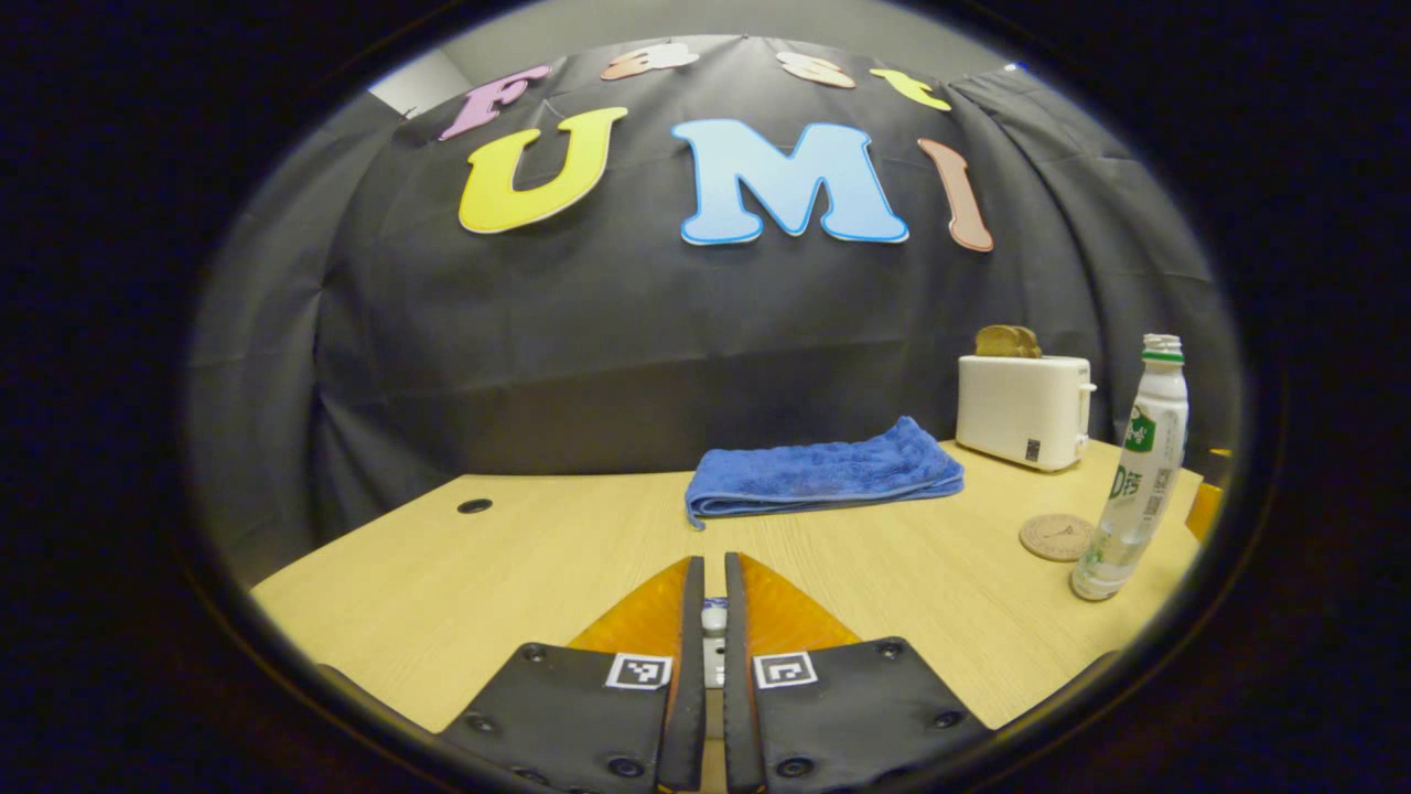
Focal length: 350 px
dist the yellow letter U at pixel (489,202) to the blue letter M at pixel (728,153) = 455 mm
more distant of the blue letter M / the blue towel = the blue letter M
